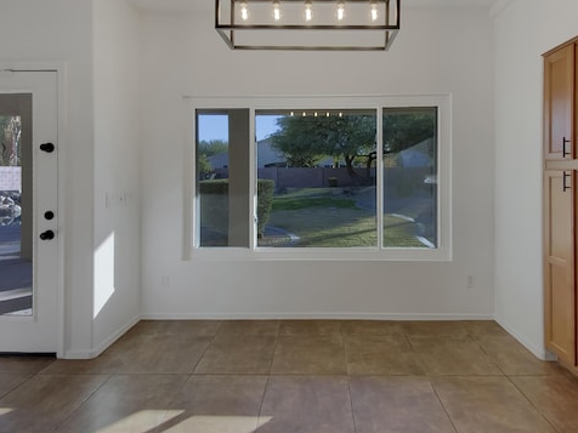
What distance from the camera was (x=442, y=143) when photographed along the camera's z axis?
3874mm

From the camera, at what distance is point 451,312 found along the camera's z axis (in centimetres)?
392

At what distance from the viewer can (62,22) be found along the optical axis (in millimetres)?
3202

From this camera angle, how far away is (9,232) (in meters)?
3.32

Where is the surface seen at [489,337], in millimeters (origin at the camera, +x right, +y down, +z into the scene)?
(1683, 1011, 3491)

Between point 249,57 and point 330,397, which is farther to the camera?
point 249,57

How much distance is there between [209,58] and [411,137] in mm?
2041

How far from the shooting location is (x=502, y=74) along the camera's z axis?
11.8 feet

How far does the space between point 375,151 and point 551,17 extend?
173 cm

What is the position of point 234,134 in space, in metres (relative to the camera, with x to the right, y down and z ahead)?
(-0.51, -0.80, 4.10)

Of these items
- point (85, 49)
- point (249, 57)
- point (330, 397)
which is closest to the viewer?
point (330, 397)

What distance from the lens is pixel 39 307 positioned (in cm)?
331

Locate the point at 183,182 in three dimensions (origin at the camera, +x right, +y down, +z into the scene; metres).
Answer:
(-0.99, -0.33, 4.08)

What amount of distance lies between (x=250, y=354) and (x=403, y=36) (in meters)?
3.06

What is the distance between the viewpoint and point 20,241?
331 cm

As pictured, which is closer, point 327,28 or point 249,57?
point 327,28

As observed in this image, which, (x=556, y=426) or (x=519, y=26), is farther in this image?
(x=519, y=26)

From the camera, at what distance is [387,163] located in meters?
3.99

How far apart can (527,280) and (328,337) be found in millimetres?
1666

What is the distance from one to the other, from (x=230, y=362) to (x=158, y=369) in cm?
50

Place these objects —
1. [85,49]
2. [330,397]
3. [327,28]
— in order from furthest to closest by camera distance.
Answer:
1. [85,49]
2. [330,397]
3. [327,28]

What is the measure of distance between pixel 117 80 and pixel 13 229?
1.41 m

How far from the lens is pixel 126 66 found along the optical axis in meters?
3.74
